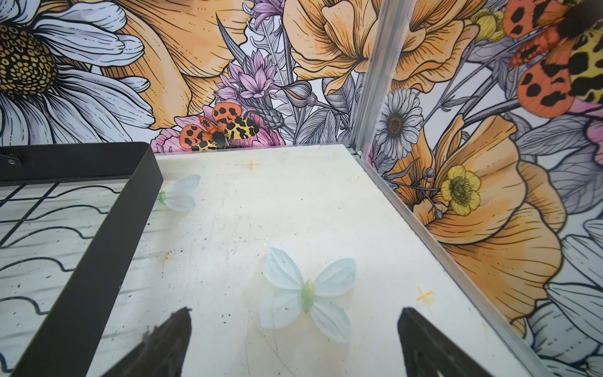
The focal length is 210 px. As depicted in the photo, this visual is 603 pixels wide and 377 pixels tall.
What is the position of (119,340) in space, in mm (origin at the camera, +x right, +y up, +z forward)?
(-145, -108, 173)

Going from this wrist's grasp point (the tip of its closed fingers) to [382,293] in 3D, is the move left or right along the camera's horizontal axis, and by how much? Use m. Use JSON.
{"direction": "right", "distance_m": 0.092}

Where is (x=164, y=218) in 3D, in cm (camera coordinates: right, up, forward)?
(-16.9, -2.3, 27.2)

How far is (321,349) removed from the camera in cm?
18.1

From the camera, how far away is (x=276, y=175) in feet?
1.176

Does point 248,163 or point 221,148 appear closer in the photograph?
point 248,163

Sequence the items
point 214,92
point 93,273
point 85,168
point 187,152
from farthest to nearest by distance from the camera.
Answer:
point 187,152, point 214,92, point 85,168, point 93,273

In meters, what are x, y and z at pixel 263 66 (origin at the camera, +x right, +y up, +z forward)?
(-0.057, 0.220, 0.371)

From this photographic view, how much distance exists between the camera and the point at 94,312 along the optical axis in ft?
0.517

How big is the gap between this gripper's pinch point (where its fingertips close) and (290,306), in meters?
0.121

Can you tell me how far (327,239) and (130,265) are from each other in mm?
220

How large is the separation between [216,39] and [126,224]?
0.955 feet

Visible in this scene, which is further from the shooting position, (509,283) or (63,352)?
(509,283)

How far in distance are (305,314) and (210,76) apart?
0.373 meters

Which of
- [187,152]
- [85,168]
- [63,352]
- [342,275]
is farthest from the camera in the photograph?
[187,152]

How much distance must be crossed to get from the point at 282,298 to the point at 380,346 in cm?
9.5

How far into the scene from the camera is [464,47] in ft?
0.896

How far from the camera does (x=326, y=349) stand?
0.182 m

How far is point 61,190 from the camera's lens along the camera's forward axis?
26.5cm

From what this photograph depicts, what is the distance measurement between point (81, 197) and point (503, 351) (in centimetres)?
47.6

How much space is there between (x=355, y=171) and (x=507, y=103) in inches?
7.97

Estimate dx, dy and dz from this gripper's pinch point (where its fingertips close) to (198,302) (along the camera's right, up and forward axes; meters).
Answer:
(-0.091, -0.041, 0.107)

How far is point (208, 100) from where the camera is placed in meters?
0.382

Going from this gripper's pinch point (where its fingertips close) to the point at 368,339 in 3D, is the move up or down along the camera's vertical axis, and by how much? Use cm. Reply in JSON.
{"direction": "down", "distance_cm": 6.7}

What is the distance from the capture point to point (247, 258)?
240 millimetres

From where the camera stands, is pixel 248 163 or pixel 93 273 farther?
pixel 248 163

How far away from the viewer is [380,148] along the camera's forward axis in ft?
1.499
